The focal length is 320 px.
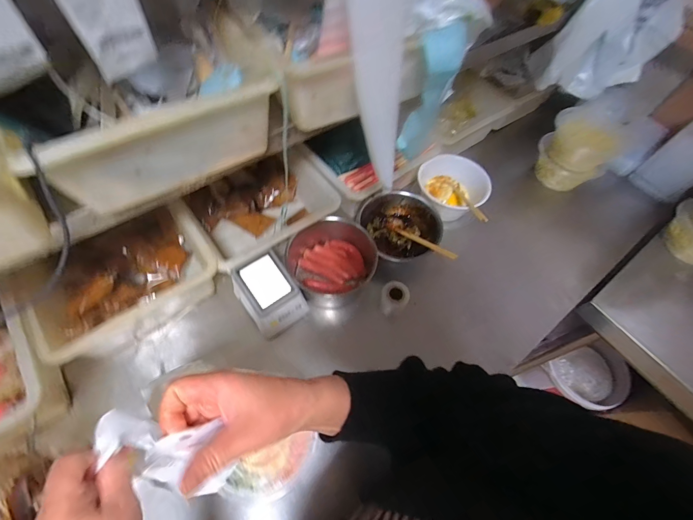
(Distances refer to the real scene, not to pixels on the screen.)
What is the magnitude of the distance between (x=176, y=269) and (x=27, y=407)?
29.2 cm

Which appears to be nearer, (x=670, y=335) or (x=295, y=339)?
(x=295, y=339)

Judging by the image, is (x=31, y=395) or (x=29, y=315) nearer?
(x=31, y=395)

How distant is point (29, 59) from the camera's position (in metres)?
0.273

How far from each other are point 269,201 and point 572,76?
2.971 feet

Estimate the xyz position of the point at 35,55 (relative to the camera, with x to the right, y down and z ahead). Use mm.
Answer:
(-263, -173, 274)

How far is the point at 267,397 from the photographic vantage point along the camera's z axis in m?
0.260

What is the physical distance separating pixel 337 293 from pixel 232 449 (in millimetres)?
433

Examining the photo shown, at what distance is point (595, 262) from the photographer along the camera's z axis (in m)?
1.029

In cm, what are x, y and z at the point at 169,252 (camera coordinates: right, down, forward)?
(-35.2, -1.6, 64.3)

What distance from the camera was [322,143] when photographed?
78.3 centimetres

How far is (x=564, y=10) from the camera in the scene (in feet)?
2.343

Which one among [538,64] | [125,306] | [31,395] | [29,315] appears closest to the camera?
[31,395]

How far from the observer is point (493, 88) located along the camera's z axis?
900mm

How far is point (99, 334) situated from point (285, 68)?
49.5 cm

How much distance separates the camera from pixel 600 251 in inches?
39.71

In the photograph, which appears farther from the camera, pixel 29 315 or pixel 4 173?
pixel 29 315

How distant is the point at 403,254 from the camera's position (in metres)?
0.744

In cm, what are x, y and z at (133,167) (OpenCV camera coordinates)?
(-23.1, -10.1, 35.1)

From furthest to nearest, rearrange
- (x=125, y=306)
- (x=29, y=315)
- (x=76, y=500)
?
(x=125, y=306) → (x=29, y=315) → (x=76, y=500)

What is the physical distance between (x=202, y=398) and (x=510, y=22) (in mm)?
930

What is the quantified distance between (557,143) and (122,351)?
1.056 meters

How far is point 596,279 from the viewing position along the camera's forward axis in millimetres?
1029
